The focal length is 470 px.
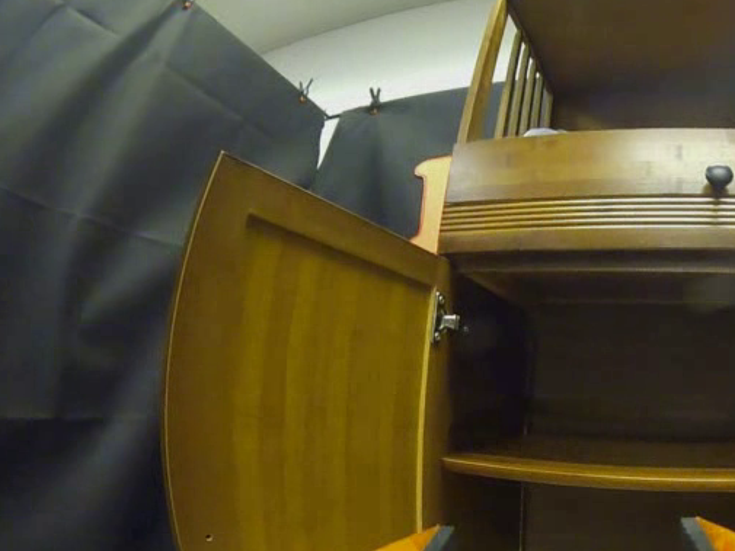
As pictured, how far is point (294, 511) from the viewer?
306mm

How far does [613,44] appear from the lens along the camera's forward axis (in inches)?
27.31

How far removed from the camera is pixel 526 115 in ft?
2.398

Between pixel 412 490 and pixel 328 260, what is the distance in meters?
0.265

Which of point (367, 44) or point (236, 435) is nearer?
point (236, 435)

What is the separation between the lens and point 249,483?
11.11 inches

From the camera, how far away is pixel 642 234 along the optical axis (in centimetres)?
36.1

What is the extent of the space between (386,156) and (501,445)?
0.999 meters

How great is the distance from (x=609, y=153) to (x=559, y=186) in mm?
67

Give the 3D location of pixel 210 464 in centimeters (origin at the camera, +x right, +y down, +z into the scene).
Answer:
(-11.0, 12.4, 26.2)

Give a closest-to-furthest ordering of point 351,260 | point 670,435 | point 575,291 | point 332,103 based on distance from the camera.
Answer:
point 351,260 → point 575,291 → point 670,435 → point 332,103

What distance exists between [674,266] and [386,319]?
0.265 m

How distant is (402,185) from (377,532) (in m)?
1.011

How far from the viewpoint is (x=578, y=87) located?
84.5 cm

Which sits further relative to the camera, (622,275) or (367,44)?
(367,44)

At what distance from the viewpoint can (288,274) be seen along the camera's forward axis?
1.089 ft

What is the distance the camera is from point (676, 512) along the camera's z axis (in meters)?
0.539

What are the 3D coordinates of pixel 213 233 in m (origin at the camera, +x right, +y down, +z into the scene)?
(-0.099, -0.030, 0.283)

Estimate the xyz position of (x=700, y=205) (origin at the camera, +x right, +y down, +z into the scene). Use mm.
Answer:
(290, -81, 336)

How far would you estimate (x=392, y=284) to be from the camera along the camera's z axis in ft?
1.380

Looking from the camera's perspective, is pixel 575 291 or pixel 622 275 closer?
pixel 622 275

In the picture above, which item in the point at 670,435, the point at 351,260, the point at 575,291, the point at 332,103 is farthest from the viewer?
the point at 332,103

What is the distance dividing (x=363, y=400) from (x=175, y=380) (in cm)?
17.9
